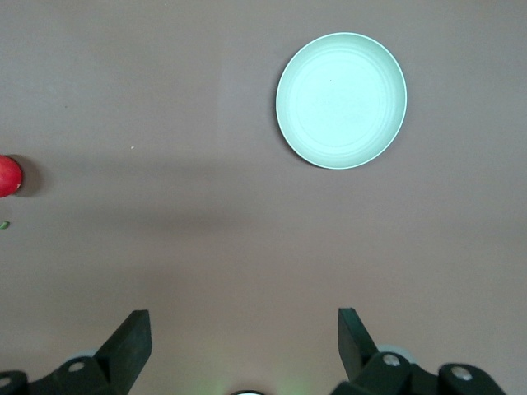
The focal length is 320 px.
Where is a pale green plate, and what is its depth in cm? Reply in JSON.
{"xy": [341, 95], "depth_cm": 56.0}
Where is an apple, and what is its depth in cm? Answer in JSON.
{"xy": [10, 169], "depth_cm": 53.9}
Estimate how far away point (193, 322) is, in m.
0.652
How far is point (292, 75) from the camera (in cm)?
54.3
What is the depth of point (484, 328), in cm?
67.1
